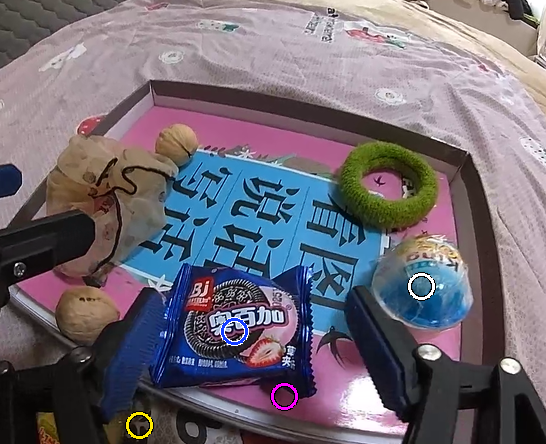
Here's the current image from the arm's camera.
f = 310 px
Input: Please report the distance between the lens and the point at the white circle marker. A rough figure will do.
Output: Around 0.12 metres
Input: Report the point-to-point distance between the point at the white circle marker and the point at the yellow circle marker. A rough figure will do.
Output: Around 0.15 metres
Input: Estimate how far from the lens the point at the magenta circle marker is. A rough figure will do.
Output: Around 0.13 metres
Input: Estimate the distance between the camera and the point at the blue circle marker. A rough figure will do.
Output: Around 0.13 metres
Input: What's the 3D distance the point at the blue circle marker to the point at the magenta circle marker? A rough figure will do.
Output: Around 0.04 metres
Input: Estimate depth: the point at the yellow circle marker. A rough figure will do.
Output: Around 0.12 metres
